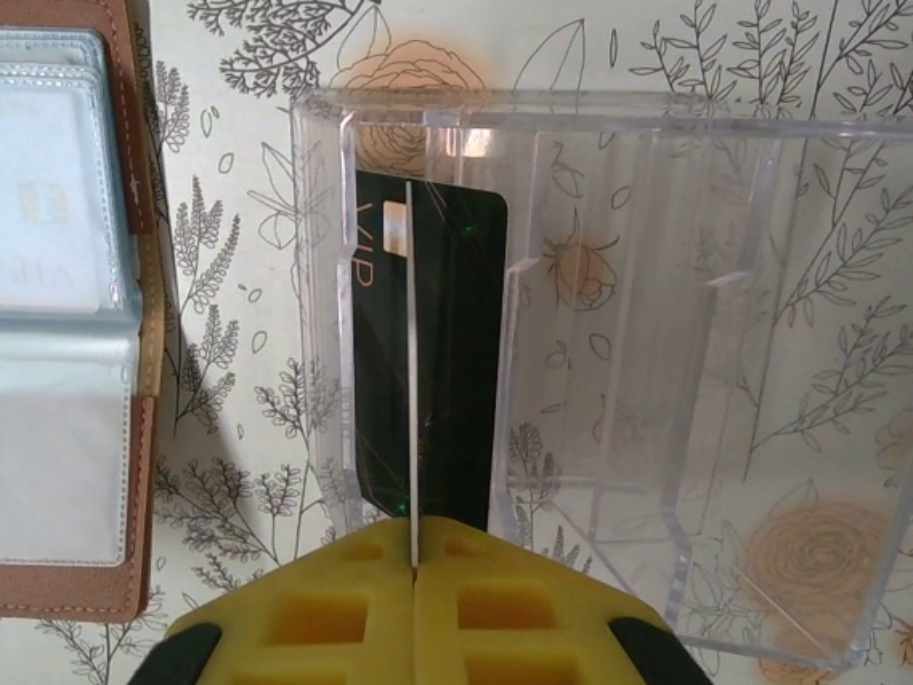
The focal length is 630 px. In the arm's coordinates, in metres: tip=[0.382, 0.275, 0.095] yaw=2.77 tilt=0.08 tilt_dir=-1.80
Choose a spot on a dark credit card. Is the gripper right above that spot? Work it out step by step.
Dark credit card: at (458, 222)
Where the gripper would land: (411, 457)
Error right in the picture ≈ 0.008 m
Error up in the picture ≈ 0.043 m
Picture right, in the arm's axes = (cos(yaw), sin(yaw)) = (cos(2.77), sin(2.77)) = (-0.932, 0.363)
Picture up, in the arm's axes = (-sin(yaw), cos(yaw)) = (-0.363, -0.932)
Move = error right × picture right + error up × picture up = 0.008 × (-0.932, 0.363) + 0.043 × (-0.363, -0.932) = (-0.023, -0.037) m
Target = tip + move = (0.382, 0.275) + (-0.023, -0.037) = (0.359, 0.238) m
Distance to move = √((-0.023)² + (-0.037)²) = 0.044 m
Lined up (within 0.02 m)? 0.044 ≥ 0.02, so no
